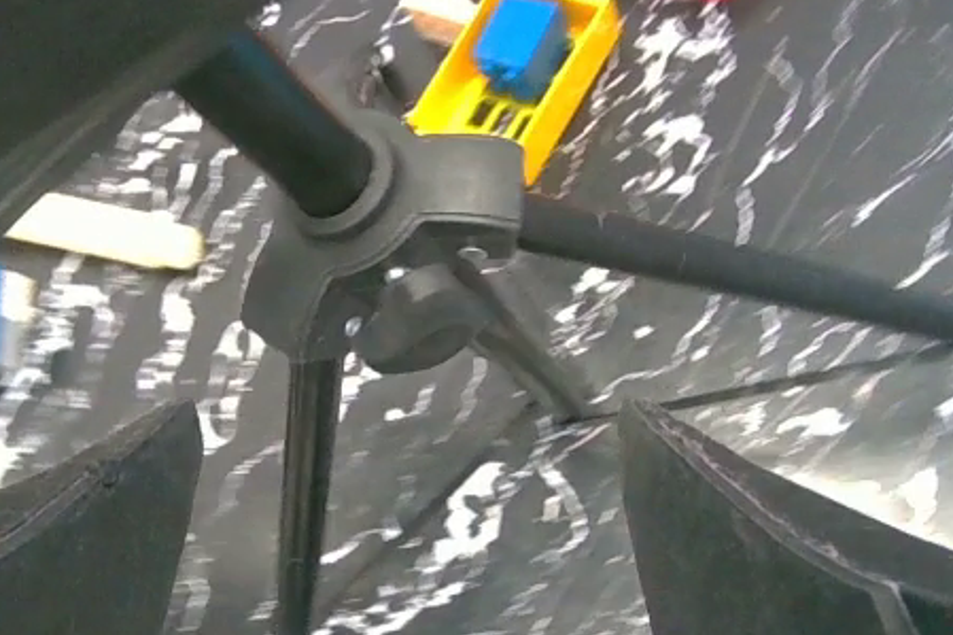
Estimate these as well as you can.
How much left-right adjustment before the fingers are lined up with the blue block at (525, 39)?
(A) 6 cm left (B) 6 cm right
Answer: (B) 6 cm right
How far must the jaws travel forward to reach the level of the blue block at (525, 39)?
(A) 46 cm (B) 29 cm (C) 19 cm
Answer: (B) 29 cm
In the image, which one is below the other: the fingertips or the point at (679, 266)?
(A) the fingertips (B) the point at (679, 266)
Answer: (A) the fingertips
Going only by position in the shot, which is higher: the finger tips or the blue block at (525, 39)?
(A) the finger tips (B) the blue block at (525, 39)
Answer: (B) the blue block at (525, 39)
